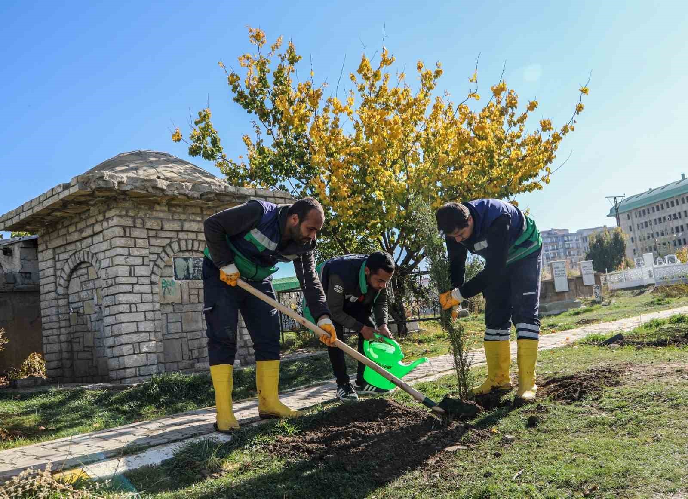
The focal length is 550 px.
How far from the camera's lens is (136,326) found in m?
8.13

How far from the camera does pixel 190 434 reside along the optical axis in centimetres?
446

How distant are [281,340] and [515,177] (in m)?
6.71

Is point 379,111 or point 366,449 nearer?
point 366,449

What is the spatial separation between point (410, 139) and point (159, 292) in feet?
21.7

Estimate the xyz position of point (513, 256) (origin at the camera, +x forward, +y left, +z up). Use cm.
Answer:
(473, -145, -6)

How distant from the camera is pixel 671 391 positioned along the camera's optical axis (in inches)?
155

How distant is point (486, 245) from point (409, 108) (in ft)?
27.5

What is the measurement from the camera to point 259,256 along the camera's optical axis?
4574 mm

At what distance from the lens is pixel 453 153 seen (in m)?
12.2

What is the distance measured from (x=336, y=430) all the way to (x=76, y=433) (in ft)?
9.61

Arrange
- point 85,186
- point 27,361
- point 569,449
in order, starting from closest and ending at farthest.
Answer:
point 569,449
point 85,186
point 27,361

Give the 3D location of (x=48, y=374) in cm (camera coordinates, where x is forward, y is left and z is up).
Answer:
(967, 520, -219)

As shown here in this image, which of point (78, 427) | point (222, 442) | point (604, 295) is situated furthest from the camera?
point (604, 295)

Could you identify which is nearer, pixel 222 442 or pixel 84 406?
pixel 222 442

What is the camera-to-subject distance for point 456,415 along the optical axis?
419 centimetres

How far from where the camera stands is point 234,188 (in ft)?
30.3

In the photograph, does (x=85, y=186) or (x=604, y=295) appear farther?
(x=604, y=295)

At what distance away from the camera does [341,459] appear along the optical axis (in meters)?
3.48

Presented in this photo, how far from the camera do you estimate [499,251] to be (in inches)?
175

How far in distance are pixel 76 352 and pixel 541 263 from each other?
26.4 ft

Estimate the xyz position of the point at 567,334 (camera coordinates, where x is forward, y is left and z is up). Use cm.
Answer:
(995, -404, -154)

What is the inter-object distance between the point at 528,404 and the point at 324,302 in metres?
1.83
